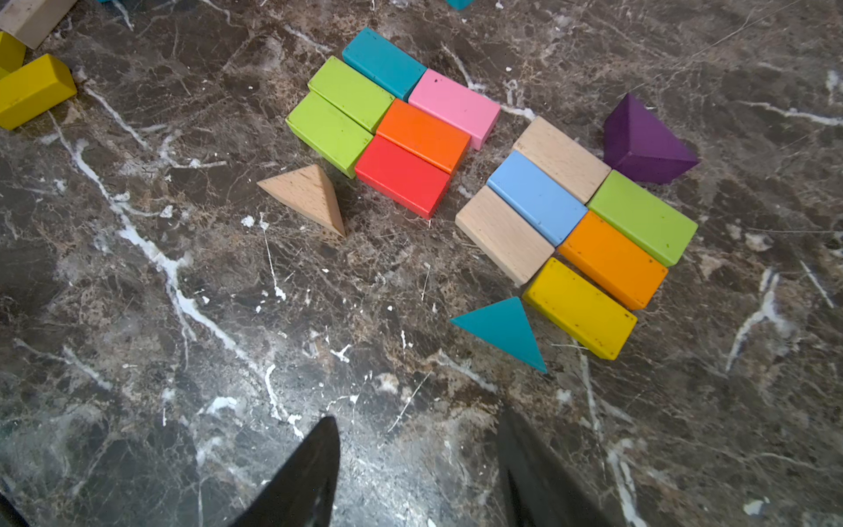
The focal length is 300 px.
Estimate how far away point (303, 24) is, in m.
0.243
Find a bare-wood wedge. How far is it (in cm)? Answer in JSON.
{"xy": [308, 196], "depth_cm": 18.3}
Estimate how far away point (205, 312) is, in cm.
20.2
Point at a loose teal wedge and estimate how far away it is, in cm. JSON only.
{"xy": [504, 327], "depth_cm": 16.2}
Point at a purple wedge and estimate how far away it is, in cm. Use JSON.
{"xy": [648, 141], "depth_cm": 18.0}
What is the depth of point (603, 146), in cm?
21.1
